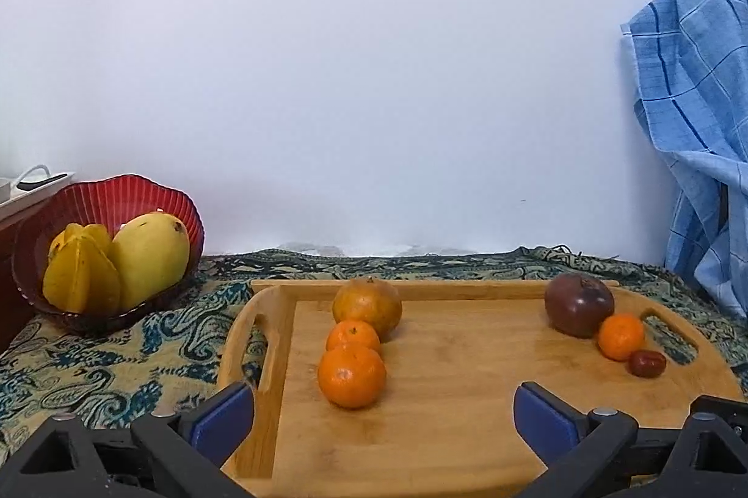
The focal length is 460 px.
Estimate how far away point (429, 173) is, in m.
0.646
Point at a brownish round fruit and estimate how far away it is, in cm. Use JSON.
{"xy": [368, 306], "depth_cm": 33.2}
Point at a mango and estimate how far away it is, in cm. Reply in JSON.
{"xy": [149, 260], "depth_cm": 36.9}
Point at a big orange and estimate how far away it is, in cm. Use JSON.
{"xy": [351, 376], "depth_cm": 26.3}
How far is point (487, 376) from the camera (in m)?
0.315
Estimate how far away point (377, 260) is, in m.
0.582
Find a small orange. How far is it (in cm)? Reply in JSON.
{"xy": [353, 336], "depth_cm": 30.5}
